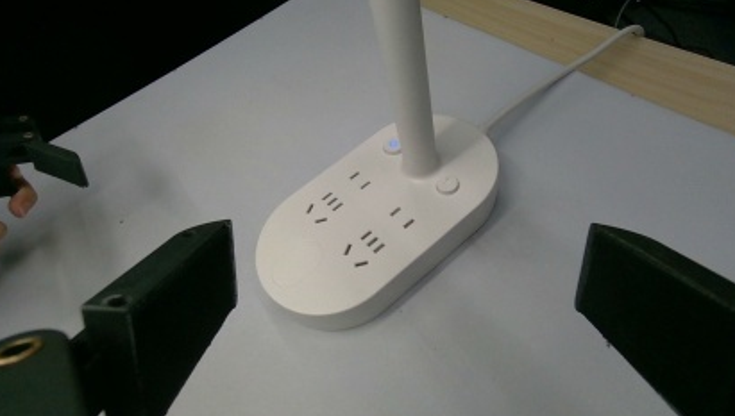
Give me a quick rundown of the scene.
A white rounded device with outlet slots, two buttons and an upright post sits on a pale tabletop, with a cord running off toward the upper right. Dark gripper jaws frame it on both sides. Another dark gripper part and some fingertips show at the left edge.
Tell me: pixel (719, 209) or pixel (120, 250), which is nearer the camera? Answer in a sentence.
Comparing pixel (719, 209) with pixel (120, 250), the nearer to the camera is pixel (719, 209).
Which is farther away in this picture, pixel (657, 375) or pixel (515, 66)? Answer in a sentence.
In terms of distance to the camera, between pixel (657, 375) and pixel (515, 66) the larger belongs to pixel (515, 66).
I want to know how far pixel (719, 209) is from the wooden strip located at (614, 65). Answer in a sentence.
The wooden strip located at (614, 65) lies at a distance from pixel (719, 209) of about 152 mm.
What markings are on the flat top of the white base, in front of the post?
Dark, narrow socket slots
What is the range offset of the wooden strip located at (614, 65) behind pixel (489, 240)? Answer in a sentence.
Subtracting the depth of pixel (489, 240) from that of the wooden strip located at (614, 65) gives 69 mm.
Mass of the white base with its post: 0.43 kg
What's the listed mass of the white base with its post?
It's listed at 0.43 kg.
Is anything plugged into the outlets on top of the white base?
No, all the outlets on top are empty.
